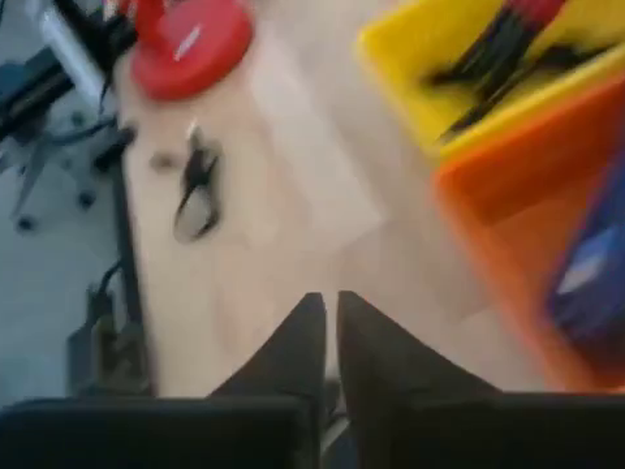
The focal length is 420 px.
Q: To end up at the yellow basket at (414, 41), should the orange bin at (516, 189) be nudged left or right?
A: Left
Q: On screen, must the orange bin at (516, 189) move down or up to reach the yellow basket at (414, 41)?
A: Up
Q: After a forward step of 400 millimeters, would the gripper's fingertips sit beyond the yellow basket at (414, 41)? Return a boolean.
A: True
